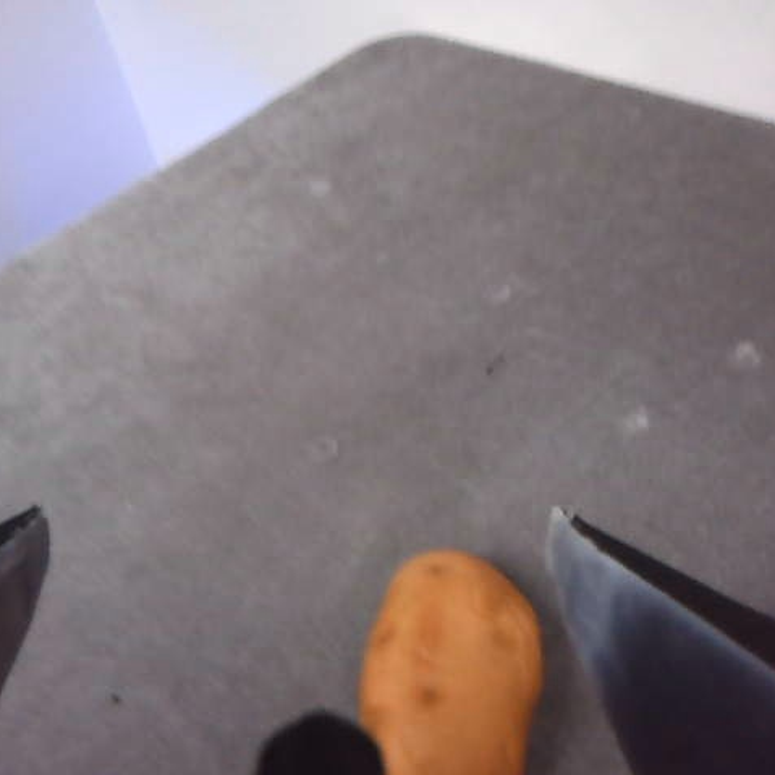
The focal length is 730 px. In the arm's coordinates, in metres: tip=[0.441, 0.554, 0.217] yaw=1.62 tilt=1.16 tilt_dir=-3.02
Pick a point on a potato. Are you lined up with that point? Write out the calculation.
Potato: at (453, 664)
Going straight down, the gripper lands: below the picture
Gap right in the picture ≈ 0.029 m
Gap up in the picture ≈ 0.033 m
Picture right, in the arm's axes = (cos(yaw), sin(yaw)) = (cos(1.62), sin(1.62)) = (-0.049, 0.999)
Picture up, in the arm's axes = (-sin(yaw), cos(yaw)) = (-0.999, -0.049)
Move = gap right · picture right + gap up · picture up = 0.029 · (-0.049, 0.999) + 0.033 · (-0.999, -0.049) = (-0.034, 0.027) m
New position = tip + move = (0.441, 0.554) + (-0.034, 0.027) = (0.407, 0.581) m
Distance to move = √((-0.034)² + 0.027²) = 0.043 m
Lined up (within 0.02 m)? 0.043 ≥ 0.02, so no
